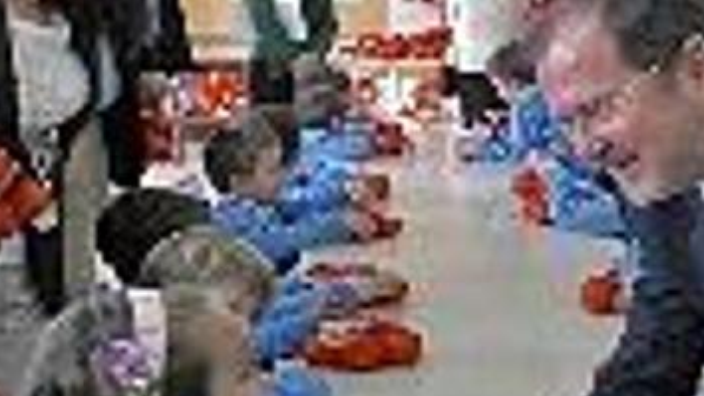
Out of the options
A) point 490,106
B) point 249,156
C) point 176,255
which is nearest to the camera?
point 176,255

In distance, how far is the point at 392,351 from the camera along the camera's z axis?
2.54 metres

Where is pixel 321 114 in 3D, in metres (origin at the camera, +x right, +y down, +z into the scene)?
(-0.09, -0.25, 5.49)

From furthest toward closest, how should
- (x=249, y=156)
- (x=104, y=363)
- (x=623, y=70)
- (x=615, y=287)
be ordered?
(x=249, y=156)
(x=615, y=287)
(x=623, y=70)
(x=104, y=363)

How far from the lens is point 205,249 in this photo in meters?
2.34

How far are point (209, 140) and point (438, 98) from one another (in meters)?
3.00

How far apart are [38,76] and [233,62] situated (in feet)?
22.0

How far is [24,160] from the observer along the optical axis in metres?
2.52

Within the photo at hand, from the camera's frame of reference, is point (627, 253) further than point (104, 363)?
Yes

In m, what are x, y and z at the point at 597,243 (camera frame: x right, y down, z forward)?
(0.49, 0.09, 3.62)

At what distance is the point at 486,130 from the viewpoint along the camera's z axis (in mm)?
5446

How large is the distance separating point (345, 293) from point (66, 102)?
54 cm

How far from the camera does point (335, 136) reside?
5.16 meters

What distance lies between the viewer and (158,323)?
58.0 inches

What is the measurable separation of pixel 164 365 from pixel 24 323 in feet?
3.67

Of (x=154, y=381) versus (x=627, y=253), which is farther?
(x=627, y=253)

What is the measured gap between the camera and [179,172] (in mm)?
4678

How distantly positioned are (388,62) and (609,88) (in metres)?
6.79

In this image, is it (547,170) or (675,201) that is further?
(547,170)

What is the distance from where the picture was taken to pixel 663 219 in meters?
1.93

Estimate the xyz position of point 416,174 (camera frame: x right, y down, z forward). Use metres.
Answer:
(0.17, -0.06, 4.89)

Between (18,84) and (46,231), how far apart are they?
0.20 metres

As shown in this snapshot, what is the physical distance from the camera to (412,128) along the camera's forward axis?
20.4ft
